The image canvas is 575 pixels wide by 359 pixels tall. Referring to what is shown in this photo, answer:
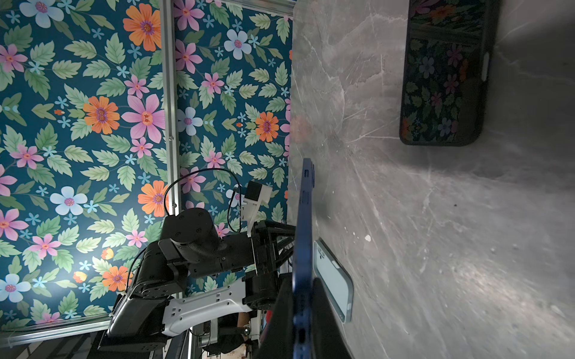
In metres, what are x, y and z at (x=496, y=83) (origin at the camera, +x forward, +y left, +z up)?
(0.141, -0.137, 0.059)

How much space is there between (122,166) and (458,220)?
2.891 ft

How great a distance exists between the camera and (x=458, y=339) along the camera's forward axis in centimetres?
16.6

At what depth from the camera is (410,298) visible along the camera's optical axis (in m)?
0.213

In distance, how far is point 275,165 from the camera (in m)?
0.819

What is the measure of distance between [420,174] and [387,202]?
0.057 m

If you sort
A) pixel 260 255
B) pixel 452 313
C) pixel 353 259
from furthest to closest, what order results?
pixel 260 255 > pixel 353 259 > pixel 452 313

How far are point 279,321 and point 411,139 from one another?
7.62 inches

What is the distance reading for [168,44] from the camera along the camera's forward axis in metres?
0.616

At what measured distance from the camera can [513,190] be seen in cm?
13.2

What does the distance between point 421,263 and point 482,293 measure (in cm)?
5.2

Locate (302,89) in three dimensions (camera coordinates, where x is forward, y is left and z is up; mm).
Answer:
(575, -7, 227)

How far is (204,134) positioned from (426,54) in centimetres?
71.0

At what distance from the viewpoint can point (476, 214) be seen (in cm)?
15.3

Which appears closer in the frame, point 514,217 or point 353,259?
point 514,217

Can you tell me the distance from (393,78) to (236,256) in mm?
349

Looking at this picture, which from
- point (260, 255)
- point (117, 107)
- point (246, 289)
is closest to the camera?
point (260, 255)

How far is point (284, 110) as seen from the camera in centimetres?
78.9

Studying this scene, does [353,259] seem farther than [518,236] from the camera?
Yes

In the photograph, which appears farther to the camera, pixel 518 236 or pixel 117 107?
pixel 117 107

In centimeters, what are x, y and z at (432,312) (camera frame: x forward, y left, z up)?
(18.8, -12.4, -12.2)

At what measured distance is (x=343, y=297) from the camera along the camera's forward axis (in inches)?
13.75

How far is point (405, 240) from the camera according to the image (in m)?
0.218
